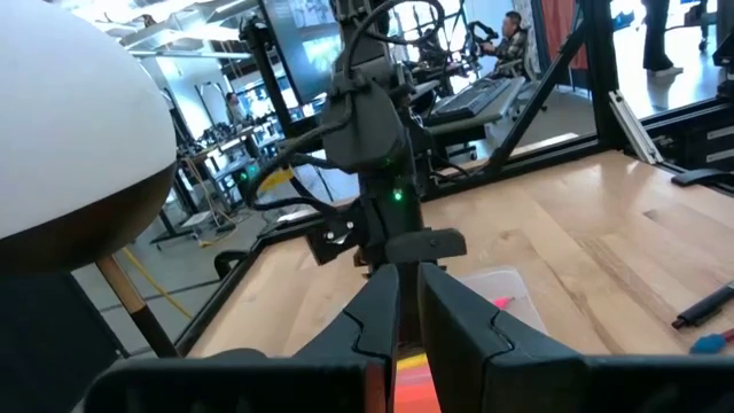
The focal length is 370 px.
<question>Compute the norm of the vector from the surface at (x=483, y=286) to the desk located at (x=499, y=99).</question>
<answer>85.3 cm</answer>
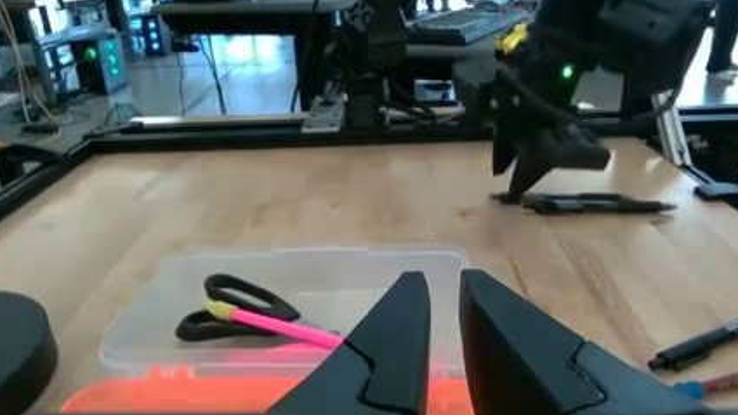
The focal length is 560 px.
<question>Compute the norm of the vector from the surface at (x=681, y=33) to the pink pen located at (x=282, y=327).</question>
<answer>34.4 cm</answer>
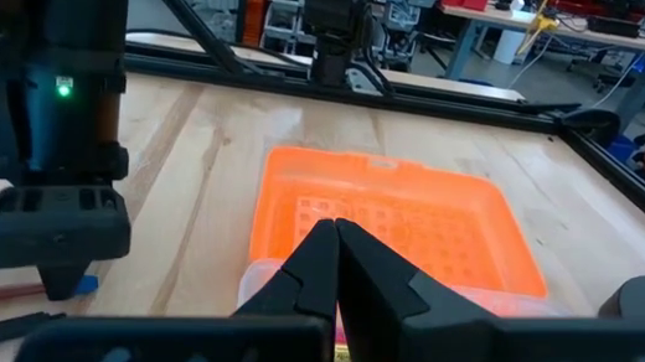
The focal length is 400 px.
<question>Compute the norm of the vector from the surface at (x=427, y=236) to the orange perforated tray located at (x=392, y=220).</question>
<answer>3.2 cm</answer>
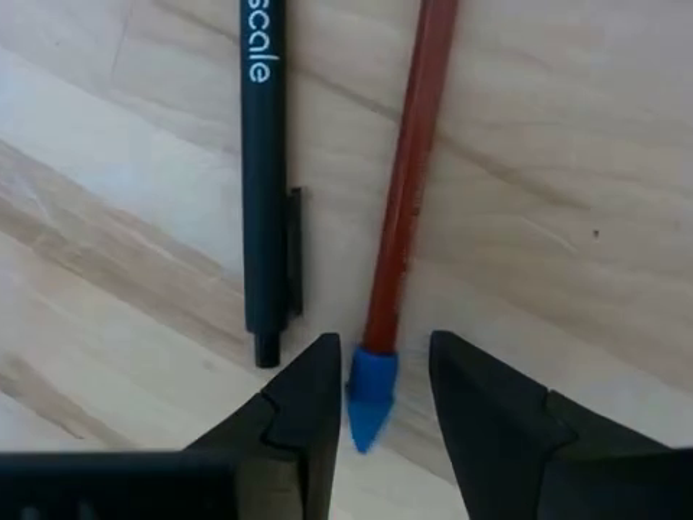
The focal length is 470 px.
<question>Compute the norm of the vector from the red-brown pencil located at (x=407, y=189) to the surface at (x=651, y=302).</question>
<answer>5.3 cm</answer>
